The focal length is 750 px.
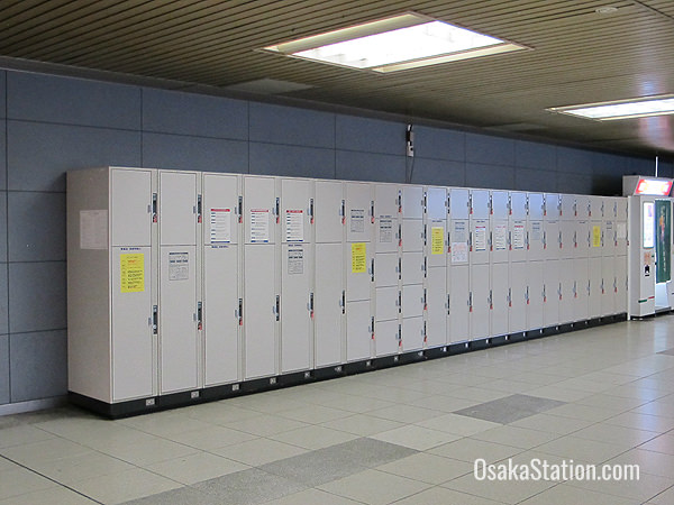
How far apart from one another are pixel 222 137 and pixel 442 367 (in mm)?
3738

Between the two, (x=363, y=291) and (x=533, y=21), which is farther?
(x=363, y=291)

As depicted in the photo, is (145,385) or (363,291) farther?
(363,291)

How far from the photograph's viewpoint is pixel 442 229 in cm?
969

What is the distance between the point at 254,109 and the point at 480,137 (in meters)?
4.42

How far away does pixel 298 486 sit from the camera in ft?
15.6

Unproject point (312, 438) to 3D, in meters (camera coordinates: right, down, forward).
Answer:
(-0.19, 1.48, 5.94)

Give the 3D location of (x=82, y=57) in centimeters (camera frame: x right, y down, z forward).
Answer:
(-223, -170, 654)

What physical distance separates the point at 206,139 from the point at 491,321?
16.0ft

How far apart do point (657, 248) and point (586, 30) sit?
9.56 meters

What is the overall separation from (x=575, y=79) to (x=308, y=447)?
4.71 meters

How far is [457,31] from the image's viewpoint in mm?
5973

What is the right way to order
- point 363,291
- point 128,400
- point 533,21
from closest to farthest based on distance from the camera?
point 533,21 → point 128,400 → point 363,291

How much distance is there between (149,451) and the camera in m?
5.57

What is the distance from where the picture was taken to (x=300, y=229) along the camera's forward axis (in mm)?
7863

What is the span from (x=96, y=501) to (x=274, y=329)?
10.8 ft

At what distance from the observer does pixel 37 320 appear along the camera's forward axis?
681 centimetres

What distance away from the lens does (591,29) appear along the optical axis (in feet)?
18.9

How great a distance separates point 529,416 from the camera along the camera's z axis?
6.56 meters

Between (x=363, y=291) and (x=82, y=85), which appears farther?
(x=363, y=291)

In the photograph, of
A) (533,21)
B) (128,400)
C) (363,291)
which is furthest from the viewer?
(363,291)

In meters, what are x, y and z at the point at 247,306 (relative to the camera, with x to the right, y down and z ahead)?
(-0.88, 0.54, 7.41)

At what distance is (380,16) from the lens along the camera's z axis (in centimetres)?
543
